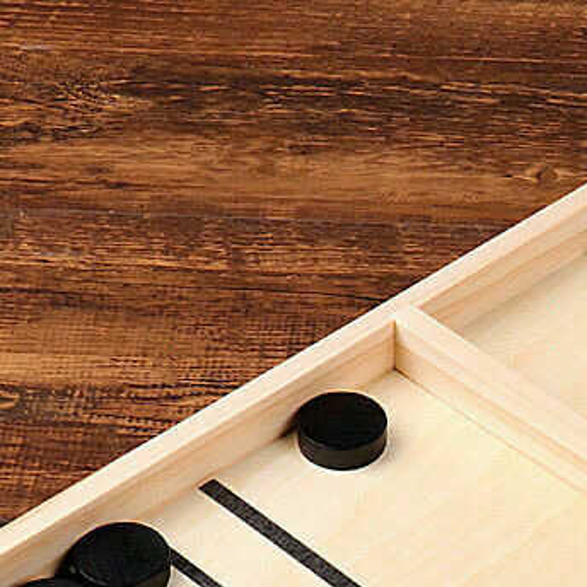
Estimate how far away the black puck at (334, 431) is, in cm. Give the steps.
Edges: (291, 431), (388, 431)
True span ~ 3.0 cm
Apparent span = 388 - 291 = 97 px
Focal length ~ 4020 px
Depth = focal length * true span / apparent span = 4020 * 3.0 / 97 = 124.3 cm
